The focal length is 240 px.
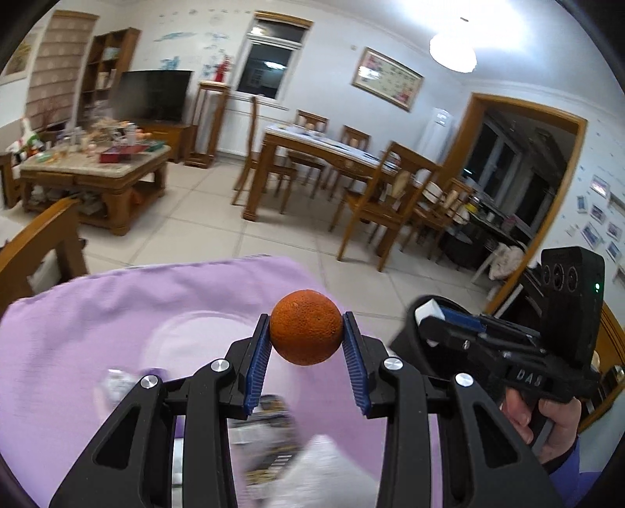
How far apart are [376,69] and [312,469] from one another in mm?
3906

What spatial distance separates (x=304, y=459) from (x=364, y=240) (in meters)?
2.40

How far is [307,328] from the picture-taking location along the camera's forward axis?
0.336ft

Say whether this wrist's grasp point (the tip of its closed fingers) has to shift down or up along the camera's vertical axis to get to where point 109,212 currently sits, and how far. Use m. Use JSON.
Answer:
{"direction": "up", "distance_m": 0.362}

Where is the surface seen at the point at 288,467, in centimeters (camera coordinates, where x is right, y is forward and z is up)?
(-1.8, 15.1, -17.5)

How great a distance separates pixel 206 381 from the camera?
6.8cm

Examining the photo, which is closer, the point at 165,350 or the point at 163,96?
the point at 165,350

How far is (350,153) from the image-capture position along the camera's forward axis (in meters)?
1.73

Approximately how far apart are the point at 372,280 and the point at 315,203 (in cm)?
133.1

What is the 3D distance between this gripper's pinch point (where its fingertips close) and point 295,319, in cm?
2.9

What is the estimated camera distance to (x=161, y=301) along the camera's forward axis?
0.803 feet

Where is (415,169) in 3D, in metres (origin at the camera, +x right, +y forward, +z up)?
(0.750, 1.492, 0.651)

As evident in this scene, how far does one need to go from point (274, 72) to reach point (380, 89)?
60.42 inches

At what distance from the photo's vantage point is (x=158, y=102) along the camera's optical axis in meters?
2.18

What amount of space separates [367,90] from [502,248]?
2777 millimetres

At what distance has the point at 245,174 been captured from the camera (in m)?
2.12

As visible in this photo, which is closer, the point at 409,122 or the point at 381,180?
the point at 381,180

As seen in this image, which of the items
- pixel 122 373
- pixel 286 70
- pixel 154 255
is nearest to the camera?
pixel 122 373

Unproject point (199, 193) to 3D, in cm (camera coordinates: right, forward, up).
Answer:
(-106.1, 211.1, 67.4)

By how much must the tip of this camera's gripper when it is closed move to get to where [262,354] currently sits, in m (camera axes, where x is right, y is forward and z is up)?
(-0.019, -0.034, -0.004)

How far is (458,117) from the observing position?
9.360ft

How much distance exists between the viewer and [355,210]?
69.01 inches

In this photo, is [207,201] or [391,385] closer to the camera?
[391,385]

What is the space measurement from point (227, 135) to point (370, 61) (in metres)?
2.32

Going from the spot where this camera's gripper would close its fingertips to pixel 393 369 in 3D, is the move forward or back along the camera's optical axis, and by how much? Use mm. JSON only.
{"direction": "back", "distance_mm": 57}

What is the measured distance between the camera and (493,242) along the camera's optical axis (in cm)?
288.5

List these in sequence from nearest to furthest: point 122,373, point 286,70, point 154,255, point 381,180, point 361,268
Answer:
point 122,373 < point 154,255 < point 381,180 < point 361,268 < point 286,70
